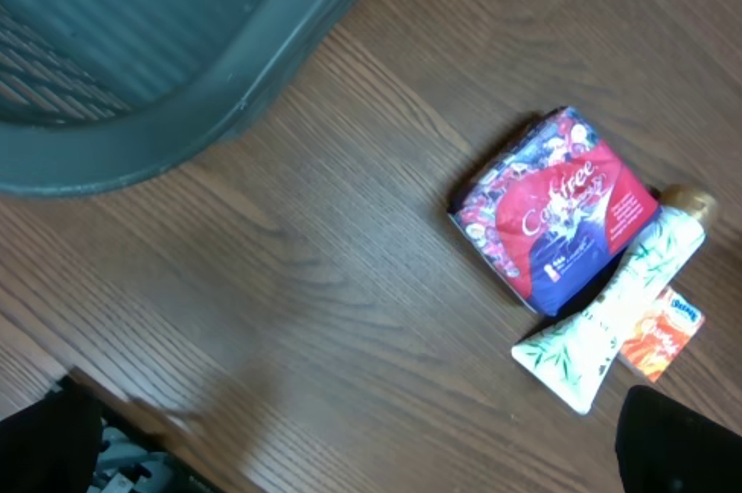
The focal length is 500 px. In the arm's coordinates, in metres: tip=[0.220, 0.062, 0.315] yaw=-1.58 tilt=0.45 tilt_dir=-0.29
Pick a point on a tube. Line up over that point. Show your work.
Tube: at (567, 353)
Where the gripper would land: (298, 267)
Error right in the image: about 0.219 m
Error up in the image: about -0.067 m
Image right, in the arm's axes = (cos(yaw), sin(yaw)) = (cos(-1.58), sin(-1.58)) = (-0.009, -1.000)
Image up, in the arm's axes = (-sin(yaw), cos(yaw)) = (1.000, -0.009)
Move = error right * image right + error up * image up = 0.219 * (-0.009, -1.000) + (-0.067) * (1.000, -0.009) = (-0.069, -0.218) m
Goal = tip + move = (0.220, 0.062) + (-0.069, -0.218) = (0.151, -0.156) m
Distance to move = sqrt((-0.069)^2 + (-0.218)^2) = 0.229 m
Lined up already (within 0.02 m)? 0.229 >= 0.02, so no
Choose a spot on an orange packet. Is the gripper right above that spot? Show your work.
Orange packet: at (672, 320)
Where the gripper would land: (298, 267)
Error right in the image: about 0.322 m
Error up in the image: about -0.043 m
Image right, in the arm's axes = (cos(yaw), sin(yaw)) = (cos(-1.58), sin(-1.58)) = (-0.009, -1.000)
Image up, in the arm's axes = (-sin(yaw), cos(yaw)) = (1.000, -0.009)
Move = error right * image right + error up * image up = 0.322 * (-0.009, -1.000) + (-0.043) * (1.000, -0.009) = (-0.046, -0.322) m
Goal = tip + move = (0.220, 0.062) + (-0.046, -0.322) = (0.174, -0.260) m
Distance to move = sqrt((-0.046)^2 + (-0.322)^2) = 0.325 m
Lined up (within 0.02 m)? 0.325 >= 0.02, so no
